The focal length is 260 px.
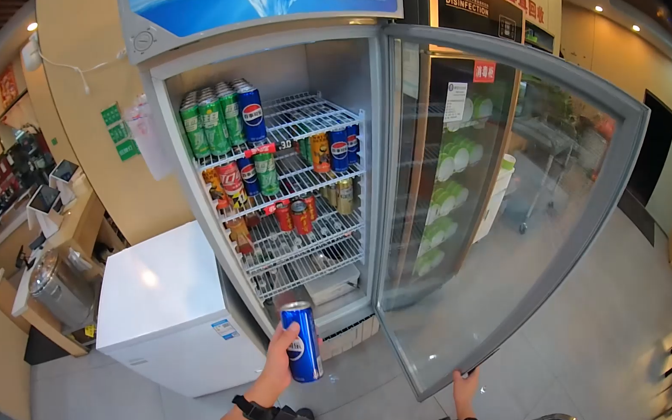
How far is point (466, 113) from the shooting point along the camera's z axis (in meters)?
0.902

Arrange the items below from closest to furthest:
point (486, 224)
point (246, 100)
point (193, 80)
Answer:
point (246, 100), point (193, 80), point (486, 224)

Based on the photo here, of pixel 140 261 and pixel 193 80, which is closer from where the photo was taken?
pixel 193 80

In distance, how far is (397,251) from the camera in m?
0.988

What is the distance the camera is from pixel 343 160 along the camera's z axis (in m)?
0.828

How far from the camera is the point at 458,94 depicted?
635mm

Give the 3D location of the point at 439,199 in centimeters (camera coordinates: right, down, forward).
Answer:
(47.1, -5.1, 113.5)

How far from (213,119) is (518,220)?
7.663 feet

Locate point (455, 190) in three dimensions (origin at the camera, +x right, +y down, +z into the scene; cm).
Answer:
(55.7, -9.8, 113.7)

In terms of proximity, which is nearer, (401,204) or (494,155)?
(401,204)

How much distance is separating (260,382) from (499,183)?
1.804 m

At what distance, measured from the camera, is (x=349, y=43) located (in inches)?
25.34

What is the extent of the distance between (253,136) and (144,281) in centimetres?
81.9

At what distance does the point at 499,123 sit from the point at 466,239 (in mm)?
672

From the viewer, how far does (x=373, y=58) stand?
1.924 feet

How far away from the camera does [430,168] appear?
3.213ft

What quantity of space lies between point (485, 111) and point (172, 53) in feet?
3.486

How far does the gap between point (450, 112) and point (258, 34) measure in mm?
536

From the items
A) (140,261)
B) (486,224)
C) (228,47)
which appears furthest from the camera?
(486,224)

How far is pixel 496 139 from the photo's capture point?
36.63 inches

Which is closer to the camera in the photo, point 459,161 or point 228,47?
point 228,47

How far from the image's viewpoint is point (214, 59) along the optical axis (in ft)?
1.448

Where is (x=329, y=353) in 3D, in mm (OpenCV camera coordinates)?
(-26, 781, 1283)
